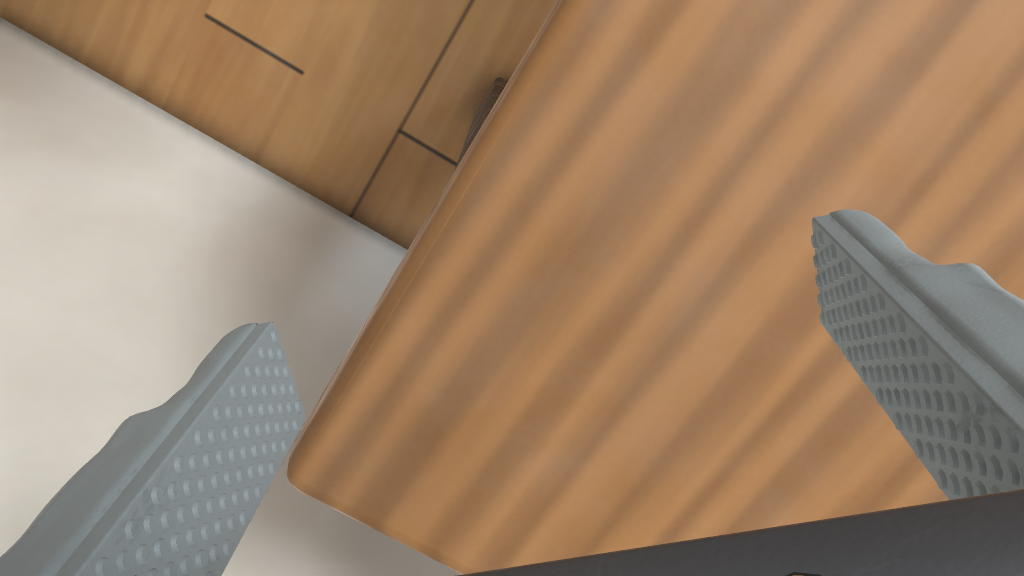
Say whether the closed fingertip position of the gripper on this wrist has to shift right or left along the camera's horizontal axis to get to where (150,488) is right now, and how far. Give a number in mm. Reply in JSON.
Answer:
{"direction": "left", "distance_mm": 59}

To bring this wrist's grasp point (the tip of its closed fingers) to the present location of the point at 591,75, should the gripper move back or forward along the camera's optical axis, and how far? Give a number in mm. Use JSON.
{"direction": "forward", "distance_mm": 100}

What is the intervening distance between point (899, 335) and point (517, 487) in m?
0.23

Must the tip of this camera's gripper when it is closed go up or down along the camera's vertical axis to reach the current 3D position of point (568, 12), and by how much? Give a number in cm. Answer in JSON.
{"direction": "up", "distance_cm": 9.4}

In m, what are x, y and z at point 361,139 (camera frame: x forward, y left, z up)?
(1.101, 0.186, 0.183)

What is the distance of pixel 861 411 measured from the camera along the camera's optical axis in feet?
1.06

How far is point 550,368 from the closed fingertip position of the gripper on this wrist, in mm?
138

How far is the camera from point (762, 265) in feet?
1.00

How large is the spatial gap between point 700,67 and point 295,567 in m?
0.42

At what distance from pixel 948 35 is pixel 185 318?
2.023 ft

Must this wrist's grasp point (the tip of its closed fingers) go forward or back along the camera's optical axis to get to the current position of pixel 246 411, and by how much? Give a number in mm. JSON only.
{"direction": "back", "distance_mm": 21}

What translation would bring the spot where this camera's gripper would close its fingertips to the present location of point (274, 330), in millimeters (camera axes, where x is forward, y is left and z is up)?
(0, 56, -2)

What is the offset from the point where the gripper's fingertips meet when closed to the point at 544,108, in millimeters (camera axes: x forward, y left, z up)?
(104, -4, 65)

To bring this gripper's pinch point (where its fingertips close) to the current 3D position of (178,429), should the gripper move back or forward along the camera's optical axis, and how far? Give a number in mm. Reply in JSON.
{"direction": "back", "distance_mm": 40}

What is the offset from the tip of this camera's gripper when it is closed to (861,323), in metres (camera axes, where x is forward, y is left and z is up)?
(-0.033, -0.053, 0.001)

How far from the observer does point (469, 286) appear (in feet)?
1.02

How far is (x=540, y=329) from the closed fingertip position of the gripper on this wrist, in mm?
131

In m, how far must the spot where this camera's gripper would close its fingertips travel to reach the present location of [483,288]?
0.13

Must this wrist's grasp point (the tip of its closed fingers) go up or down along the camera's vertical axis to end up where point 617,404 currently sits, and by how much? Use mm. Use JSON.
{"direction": "down", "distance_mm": 35}

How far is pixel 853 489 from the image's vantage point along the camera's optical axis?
0.34 meters
